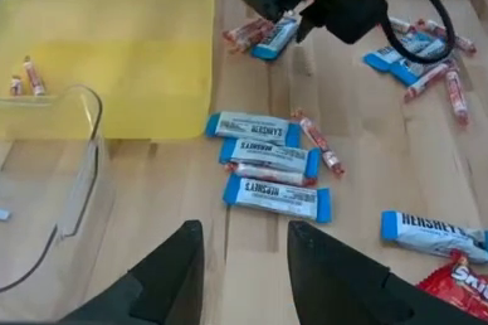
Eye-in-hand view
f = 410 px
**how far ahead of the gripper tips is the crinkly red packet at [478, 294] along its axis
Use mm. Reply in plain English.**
To be level with the crinkly red packet at [478, 294], the gripper must still advance 156 mm.

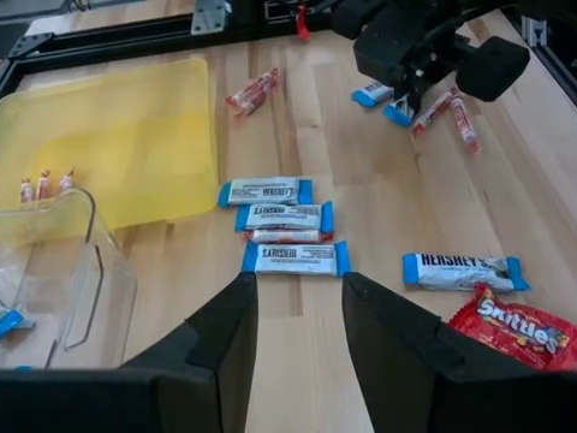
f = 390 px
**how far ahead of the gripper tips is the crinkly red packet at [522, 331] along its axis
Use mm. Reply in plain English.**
To be level with the crinkly red packet at [522, 331], the gripper must still advance 141 mm.

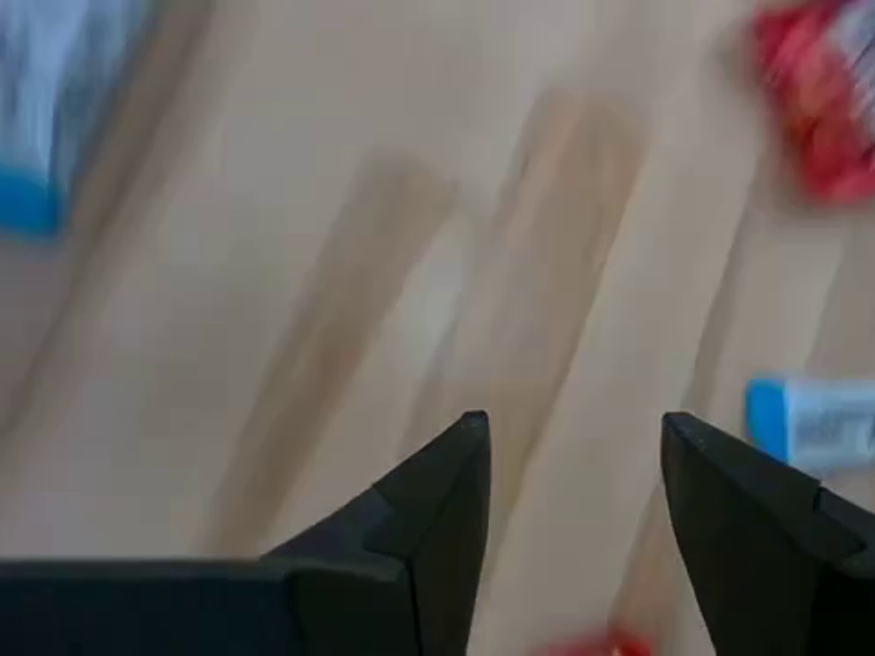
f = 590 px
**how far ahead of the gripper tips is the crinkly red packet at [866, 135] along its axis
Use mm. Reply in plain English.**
To be level with the crinkly red packet at [866, 135], the gripper must still advance 134 mm.

